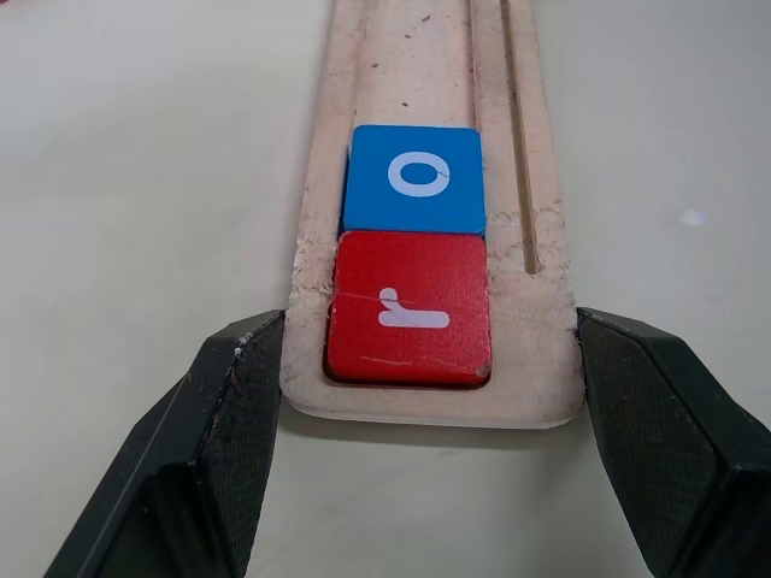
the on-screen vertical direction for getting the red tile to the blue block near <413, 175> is up
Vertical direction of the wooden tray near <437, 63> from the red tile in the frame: up
